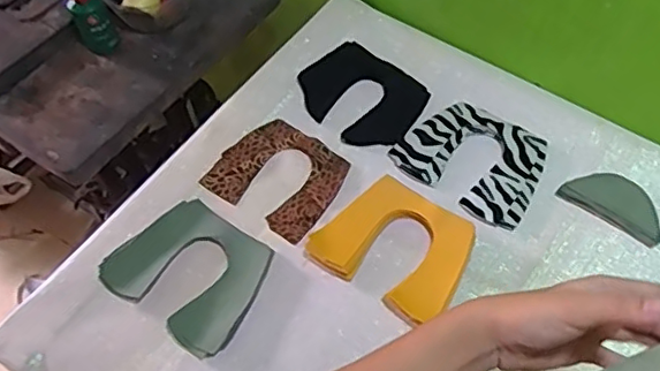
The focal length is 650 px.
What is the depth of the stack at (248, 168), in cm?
75.0
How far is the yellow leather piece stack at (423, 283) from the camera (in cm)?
69.2
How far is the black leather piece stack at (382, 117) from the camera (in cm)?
80.6
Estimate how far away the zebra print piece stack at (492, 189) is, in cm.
75.5
